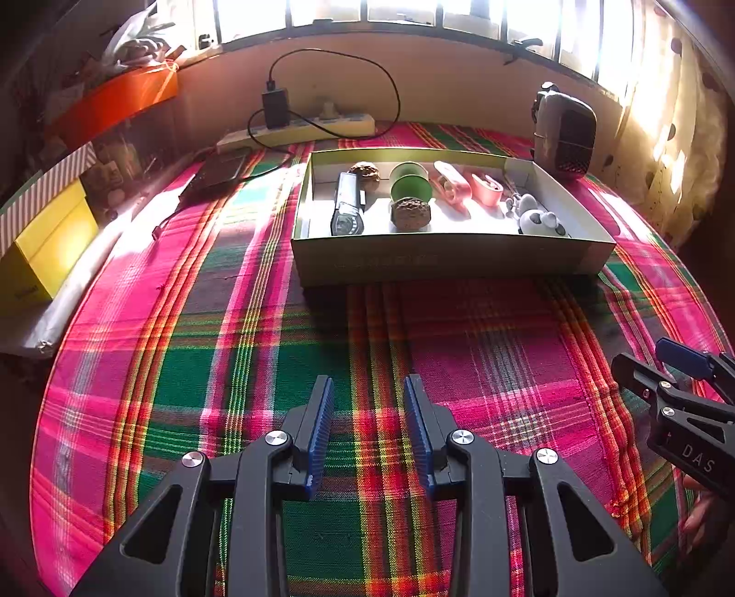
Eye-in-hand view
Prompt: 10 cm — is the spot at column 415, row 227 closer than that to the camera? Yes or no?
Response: No

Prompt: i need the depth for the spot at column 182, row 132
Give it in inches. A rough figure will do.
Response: Close to 16 in.

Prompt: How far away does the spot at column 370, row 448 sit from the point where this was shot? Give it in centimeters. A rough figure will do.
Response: Around 11 cm.

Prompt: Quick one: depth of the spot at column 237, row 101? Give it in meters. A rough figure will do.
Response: The depth is 0.39 m.

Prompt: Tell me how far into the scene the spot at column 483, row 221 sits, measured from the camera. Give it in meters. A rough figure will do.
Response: The spot at column 483, row 221 sits about 0.22 m away.

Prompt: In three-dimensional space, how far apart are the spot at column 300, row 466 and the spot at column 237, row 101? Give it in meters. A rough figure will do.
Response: Just about 0.60 m.

